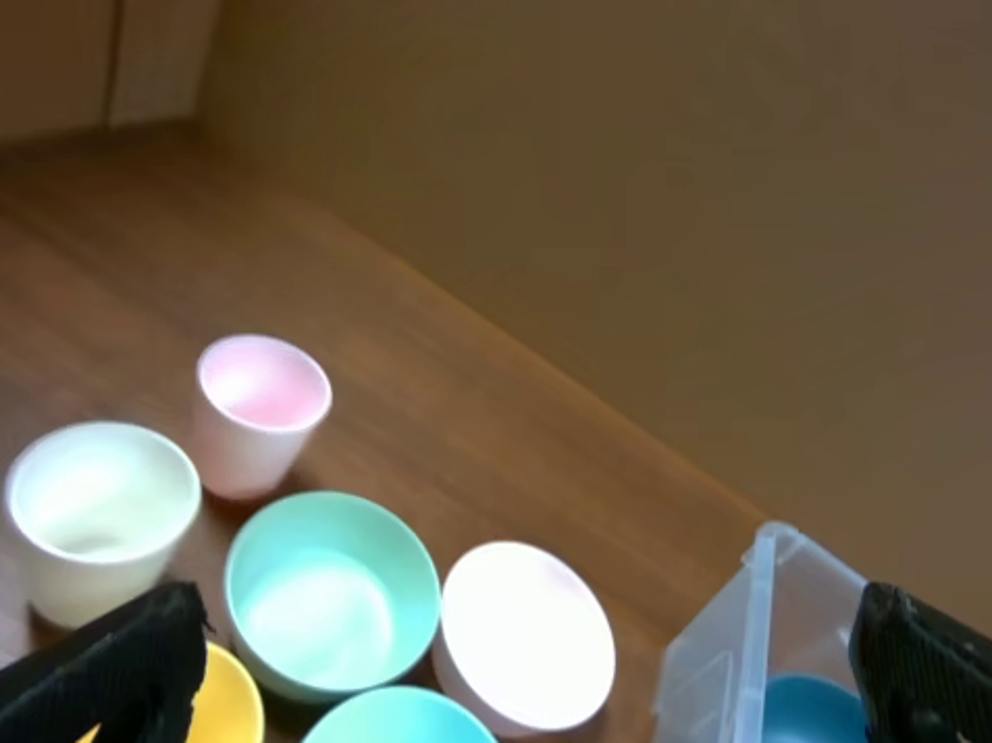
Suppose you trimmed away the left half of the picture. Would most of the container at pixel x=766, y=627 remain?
yes

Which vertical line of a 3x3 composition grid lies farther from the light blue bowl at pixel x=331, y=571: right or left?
right

